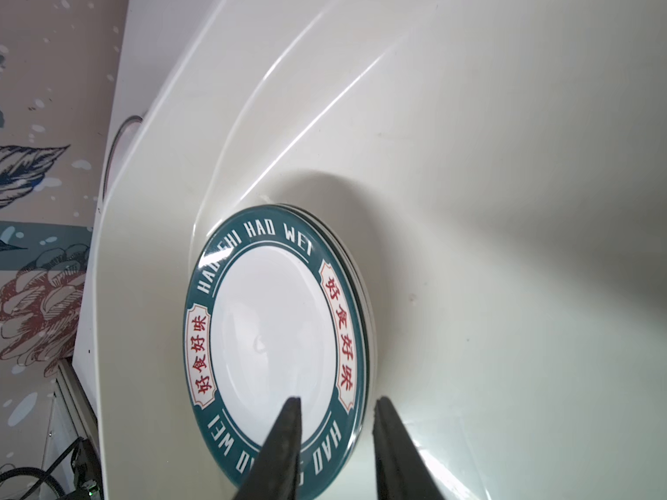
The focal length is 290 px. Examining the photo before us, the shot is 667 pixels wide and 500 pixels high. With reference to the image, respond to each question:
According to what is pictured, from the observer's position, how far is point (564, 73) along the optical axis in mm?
131

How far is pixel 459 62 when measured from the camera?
0.521ft

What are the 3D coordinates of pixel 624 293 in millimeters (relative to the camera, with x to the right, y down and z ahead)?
(119, 17, 119)

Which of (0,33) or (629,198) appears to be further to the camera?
(0,33)

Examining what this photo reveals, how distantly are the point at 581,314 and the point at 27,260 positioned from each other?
788 millimetres

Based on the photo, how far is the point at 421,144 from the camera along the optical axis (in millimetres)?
171

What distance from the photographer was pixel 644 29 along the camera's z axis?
11.5 cm

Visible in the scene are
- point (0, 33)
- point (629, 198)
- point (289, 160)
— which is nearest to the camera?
point (629, 198)

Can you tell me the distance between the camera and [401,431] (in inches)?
3.10

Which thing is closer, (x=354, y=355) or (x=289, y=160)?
(x=354, y=355)

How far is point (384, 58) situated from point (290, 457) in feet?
0.660

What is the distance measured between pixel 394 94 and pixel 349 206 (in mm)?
72

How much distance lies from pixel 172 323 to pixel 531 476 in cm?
28.4

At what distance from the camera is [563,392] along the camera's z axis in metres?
0.131

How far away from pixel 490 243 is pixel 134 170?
0.817 ft

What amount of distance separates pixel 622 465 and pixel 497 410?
0.045 m

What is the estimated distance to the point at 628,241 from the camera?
0.118 m

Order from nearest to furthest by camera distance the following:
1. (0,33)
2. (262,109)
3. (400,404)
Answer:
(400,404), (262,109), (0,33)

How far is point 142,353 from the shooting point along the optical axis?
0.846 ft

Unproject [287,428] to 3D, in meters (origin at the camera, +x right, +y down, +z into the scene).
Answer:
(-0.012, 0.045, 0.080)

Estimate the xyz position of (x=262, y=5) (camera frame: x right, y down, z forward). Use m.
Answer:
(-0.037, -0.120, 0.152)

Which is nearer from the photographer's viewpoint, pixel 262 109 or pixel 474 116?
pixel 474 116

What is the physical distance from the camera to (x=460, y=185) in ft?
0.518
